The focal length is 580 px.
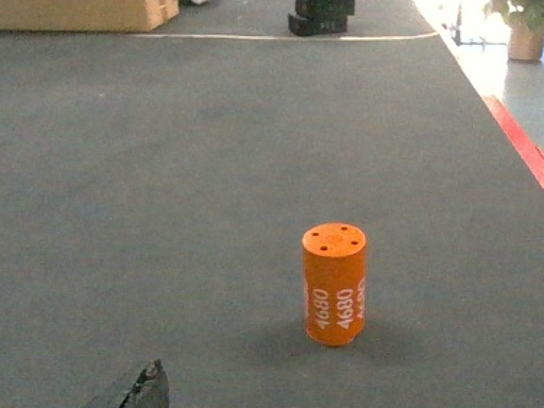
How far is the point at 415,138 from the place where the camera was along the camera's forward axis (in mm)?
809

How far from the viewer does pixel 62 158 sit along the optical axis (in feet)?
2.571

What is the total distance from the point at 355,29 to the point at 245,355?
124.1 centimetres

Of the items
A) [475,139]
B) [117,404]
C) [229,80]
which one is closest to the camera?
[117,404]

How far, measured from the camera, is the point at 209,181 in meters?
0.701

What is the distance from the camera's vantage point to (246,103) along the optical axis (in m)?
0.971

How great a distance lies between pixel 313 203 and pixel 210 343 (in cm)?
25.1

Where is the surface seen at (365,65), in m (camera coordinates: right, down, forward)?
(0.188, -0.275, 1.170)

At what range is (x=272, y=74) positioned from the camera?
3.720 feet

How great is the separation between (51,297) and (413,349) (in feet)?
0.979

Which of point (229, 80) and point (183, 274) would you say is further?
point (229, 80)

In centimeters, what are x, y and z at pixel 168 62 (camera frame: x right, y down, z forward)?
(-20.5, -28.3, 123.7)

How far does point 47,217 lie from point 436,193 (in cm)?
41.9

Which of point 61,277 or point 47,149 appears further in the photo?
point 47,149

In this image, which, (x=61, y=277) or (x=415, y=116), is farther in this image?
(x=415, y=116)

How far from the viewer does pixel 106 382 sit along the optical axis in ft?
1.317

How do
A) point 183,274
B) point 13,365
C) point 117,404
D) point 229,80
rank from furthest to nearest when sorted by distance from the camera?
point 229,80, point 183,274, point 13,365, point 117,404

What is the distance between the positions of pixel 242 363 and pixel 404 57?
0.966 meters

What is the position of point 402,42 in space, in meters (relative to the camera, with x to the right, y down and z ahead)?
(0.302, -0.371, 1.341)

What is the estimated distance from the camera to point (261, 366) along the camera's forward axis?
0.403 m

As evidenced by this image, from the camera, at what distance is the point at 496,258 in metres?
0.515

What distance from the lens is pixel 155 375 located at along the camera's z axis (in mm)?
97

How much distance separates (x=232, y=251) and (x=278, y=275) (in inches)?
2.49
